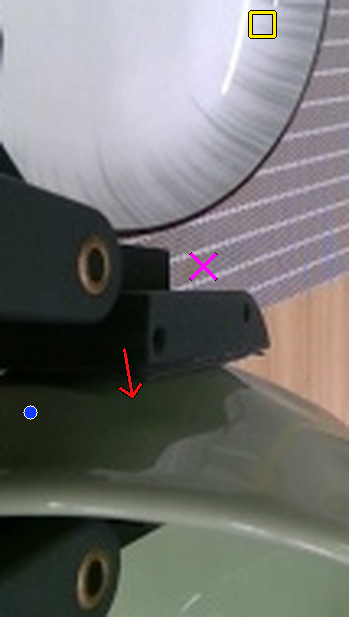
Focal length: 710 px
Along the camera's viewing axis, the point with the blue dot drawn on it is 3.1 inches out.
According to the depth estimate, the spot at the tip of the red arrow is 3.3 inches from the camera.
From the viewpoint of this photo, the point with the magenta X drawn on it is 11.6 inches away.
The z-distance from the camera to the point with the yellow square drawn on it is 10.3 inches.
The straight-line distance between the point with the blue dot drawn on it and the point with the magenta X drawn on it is 8.6 inches.
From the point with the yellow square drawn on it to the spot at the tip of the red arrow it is 8.5 inches.
